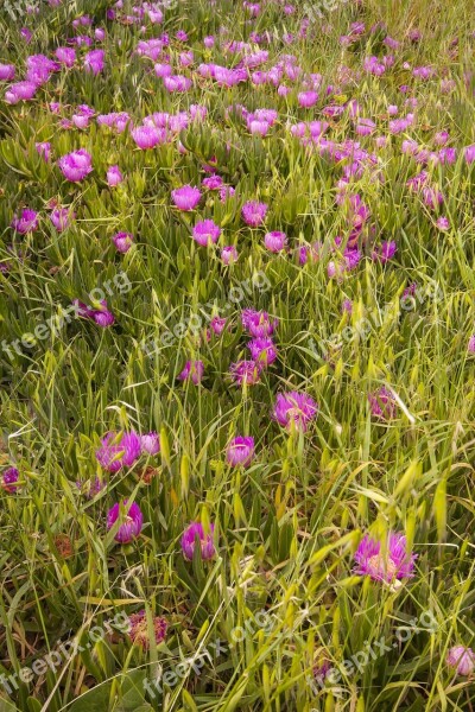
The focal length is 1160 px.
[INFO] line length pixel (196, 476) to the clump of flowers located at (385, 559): 0.3m
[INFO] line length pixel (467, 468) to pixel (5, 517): 0.7m
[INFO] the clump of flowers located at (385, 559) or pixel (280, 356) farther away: Pixel (280, 356)
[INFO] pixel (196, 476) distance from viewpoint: 1.6m
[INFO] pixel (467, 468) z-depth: 1.7m
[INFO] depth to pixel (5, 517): 1.6m
